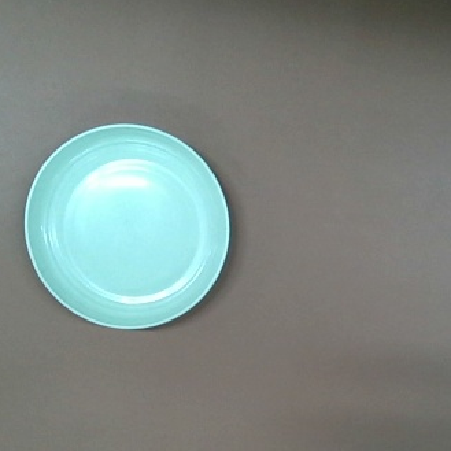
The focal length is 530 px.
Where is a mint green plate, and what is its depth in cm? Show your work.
Pixel: (128, 225)
Endpoints: (53, 153), (201, 300)
Apparent size = sqrt((201 - 53)^2 + (300 - 153)^2) = 209 px
Real size: about 20.0 cm
Depth = focal length * real size / apparent size = 530 * 20.0 / 209 = 50.7 cm
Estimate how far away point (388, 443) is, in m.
0.582
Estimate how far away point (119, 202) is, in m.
0.533
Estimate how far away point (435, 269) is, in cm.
55.8
